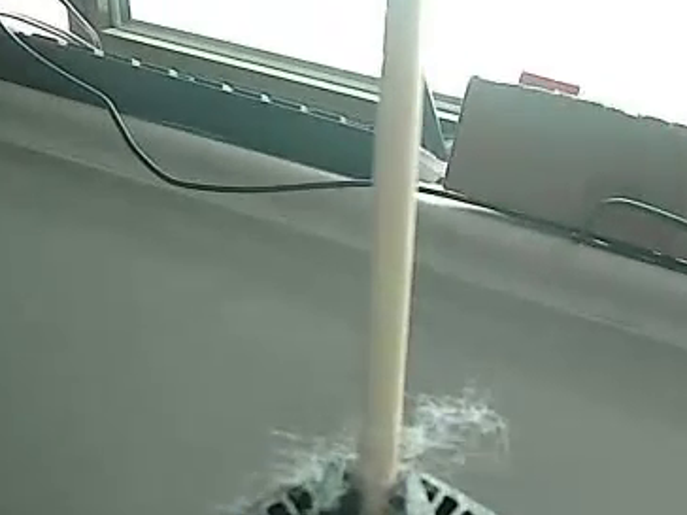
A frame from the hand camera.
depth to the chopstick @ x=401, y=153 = 4 in.
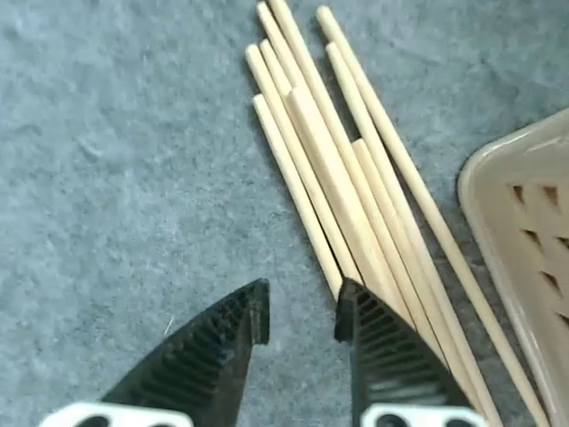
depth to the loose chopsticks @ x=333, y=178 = 6 in.
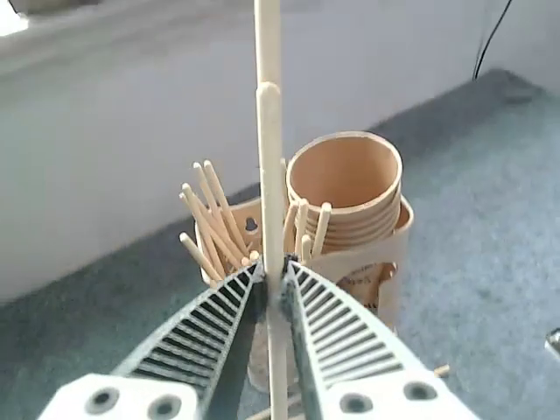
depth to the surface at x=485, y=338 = 14 in.
